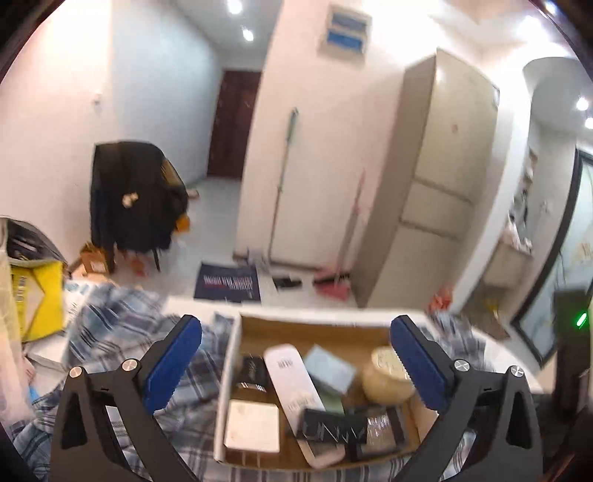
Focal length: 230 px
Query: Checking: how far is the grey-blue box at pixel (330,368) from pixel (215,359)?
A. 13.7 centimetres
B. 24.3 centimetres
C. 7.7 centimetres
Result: A. 13.7 centimetres
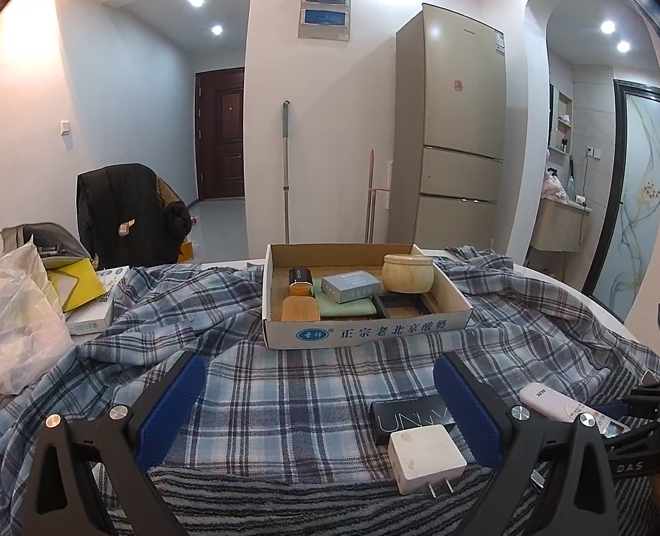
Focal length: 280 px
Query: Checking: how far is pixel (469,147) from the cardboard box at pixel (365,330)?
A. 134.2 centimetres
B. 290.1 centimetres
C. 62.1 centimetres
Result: A. 134.2 centimetres
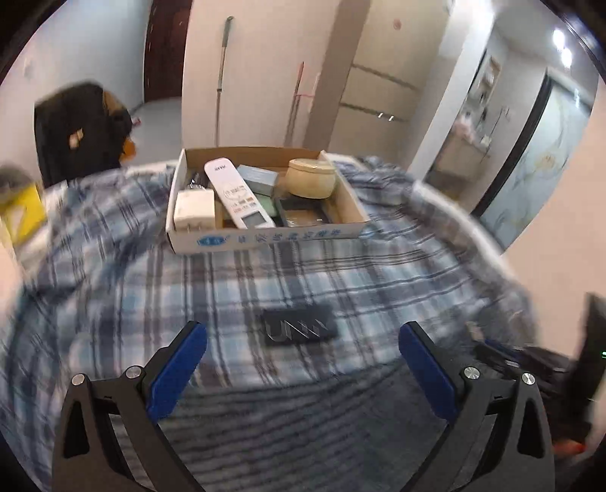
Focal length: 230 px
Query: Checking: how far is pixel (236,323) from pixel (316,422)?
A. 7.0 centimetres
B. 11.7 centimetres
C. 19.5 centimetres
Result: B. 11.7 centimetres
